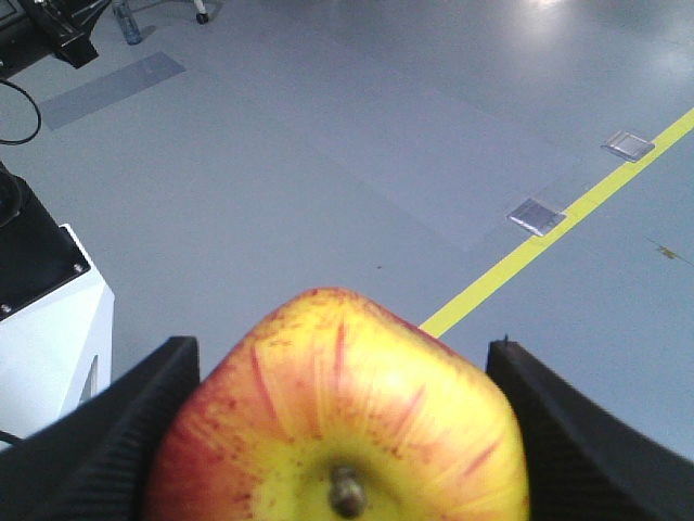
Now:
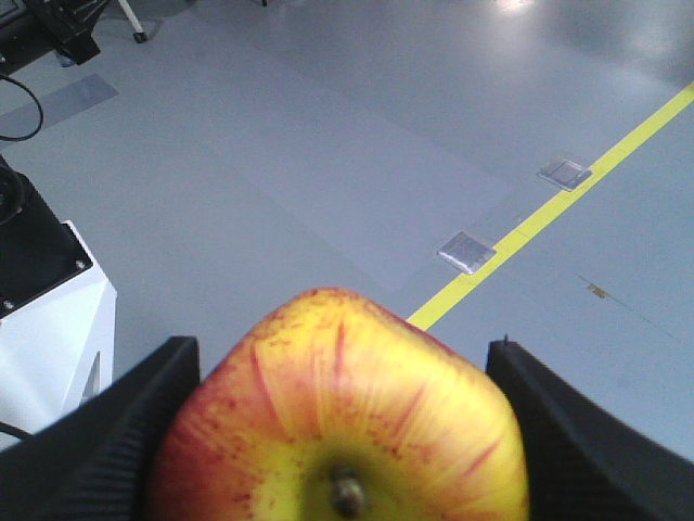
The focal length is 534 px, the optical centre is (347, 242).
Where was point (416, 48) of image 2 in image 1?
[472, 29]
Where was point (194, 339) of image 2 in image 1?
on the gripper
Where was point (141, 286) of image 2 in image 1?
[224, 242]
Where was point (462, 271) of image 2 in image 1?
[533, 234]
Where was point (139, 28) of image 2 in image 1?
[202, 9]
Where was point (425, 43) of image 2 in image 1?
[480, 25]
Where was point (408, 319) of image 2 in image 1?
[483, 276]
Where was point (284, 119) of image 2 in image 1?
[347, 95]
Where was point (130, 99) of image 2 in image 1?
[196, 75]
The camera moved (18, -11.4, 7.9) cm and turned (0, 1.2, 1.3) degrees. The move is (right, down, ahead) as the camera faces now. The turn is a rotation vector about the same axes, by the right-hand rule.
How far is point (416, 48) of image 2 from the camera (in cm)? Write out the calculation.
In image 1: (472, 29)
Lens distortion: small
Without the rotation = (472, 29) rotated by (0, -1.2, -1.3) degrees = (455, 27)
Disparity in x = 455 − 416 = 39 px
Pixels from centre = 455 − 347 = 108 px
Depth = (focal length × move right − pixels from centre × move ahead) / disparity = (534 × 18 − 108 × 7.9) / 39 = (9612 − 853.2) / 39 = 8758.8 / 39 = 224.6 cm
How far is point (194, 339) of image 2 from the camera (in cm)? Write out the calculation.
In image 1: it moves with the camera, so can't triangulate
Depth ≈ 12.2 cm
